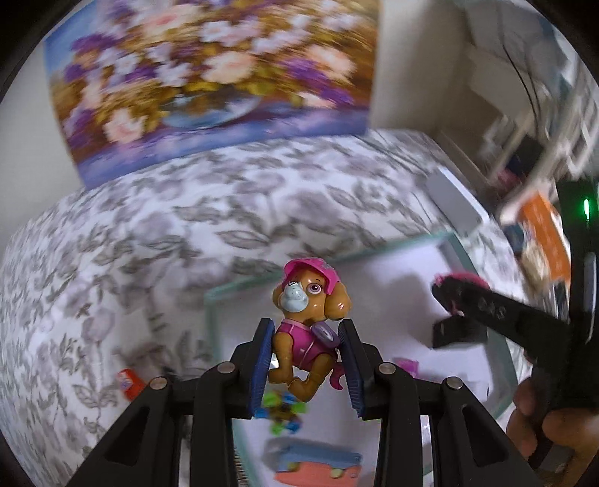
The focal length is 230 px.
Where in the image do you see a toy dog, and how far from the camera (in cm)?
(309, 332), 10.7 cm

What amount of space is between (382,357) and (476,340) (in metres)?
0.099

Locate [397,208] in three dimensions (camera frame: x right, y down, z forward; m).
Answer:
(0.132, -0.077, 0.295)

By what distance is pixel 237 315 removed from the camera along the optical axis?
0.212 metres

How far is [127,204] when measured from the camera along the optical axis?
0.920 feet

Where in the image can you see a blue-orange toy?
(315, 466)

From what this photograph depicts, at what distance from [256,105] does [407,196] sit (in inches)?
10.90

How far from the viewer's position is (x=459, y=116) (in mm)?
413

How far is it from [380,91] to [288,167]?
28.7cm

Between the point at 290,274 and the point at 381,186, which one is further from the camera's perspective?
the point at 381,186

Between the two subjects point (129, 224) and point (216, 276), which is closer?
point (216, 276)

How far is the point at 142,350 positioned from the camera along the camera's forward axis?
0.173 meters

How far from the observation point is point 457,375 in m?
0.187

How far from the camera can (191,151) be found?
1.090 feet

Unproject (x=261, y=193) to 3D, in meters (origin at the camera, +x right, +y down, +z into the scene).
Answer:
(-0.054, -0.091, 0.289)

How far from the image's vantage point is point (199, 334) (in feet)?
0.665

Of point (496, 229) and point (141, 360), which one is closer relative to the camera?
point (141, 360)

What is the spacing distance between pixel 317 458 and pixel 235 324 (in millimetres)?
145

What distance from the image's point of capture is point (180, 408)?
61 mm
